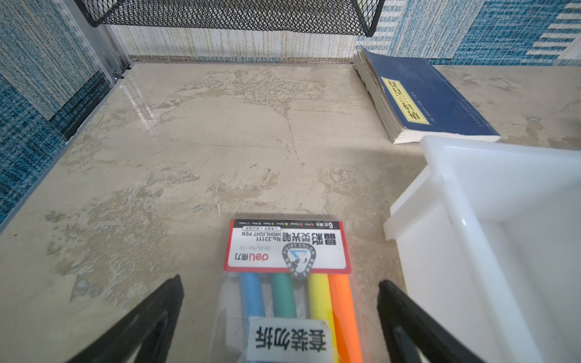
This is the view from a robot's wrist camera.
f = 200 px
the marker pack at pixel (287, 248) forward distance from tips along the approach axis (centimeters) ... 5.2
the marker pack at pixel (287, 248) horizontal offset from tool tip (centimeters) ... right 0.8
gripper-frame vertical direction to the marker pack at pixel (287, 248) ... down
